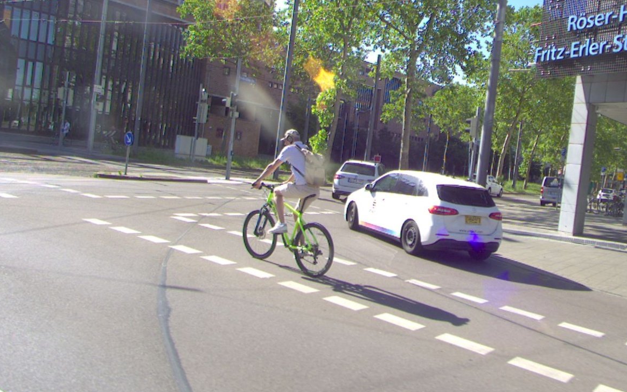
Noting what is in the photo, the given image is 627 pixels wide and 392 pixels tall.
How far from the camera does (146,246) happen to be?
780 cm

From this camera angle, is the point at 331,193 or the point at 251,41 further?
the point at 251,41

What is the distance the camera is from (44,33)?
151 ft

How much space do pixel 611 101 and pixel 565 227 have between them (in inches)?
151

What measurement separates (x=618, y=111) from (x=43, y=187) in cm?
1597

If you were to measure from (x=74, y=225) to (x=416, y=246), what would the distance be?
5.66 m

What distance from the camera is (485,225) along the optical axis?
371 inches

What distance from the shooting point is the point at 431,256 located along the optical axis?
396 inches

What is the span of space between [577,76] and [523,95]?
33.7 metres

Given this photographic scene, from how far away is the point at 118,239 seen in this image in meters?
8.02

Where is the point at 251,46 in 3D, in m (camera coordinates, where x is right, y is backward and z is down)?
(-3.98, -35.33, -9.46)

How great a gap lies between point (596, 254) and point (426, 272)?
21.2 ft

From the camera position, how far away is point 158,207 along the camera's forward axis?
39.4ft

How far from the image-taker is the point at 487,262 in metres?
10.1

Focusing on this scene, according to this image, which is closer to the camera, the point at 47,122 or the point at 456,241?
the point at 456,241

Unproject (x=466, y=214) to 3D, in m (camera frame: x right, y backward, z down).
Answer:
(2.74, -9.26, 0.33)

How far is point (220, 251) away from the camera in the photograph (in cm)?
805

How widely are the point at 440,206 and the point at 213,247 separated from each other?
12.9ft

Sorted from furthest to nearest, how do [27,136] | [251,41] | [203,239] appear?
[27,136], [251,41], [203,239]

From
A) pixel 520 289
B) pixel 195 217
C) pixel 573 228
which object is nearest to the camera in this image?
pixel 520 289

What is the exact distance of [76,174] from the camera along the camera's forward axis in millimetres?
17833

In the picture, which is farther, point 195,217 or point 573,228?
point 573,228

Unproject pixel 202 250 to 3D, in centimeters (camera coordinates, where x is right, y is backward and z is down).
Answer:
(-158, -803, 75)
